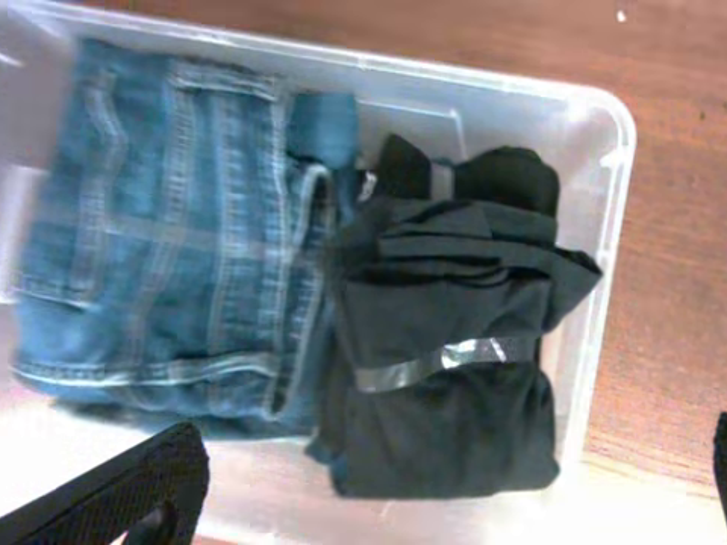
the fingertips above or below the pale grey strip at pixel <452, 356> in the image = below
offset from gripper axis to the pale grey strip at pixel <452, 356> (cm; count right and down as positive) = (+0.6, +7.7)
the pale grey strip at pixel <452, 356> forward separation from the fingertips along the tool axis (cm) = 14.5
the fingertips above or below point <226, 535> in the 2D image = above
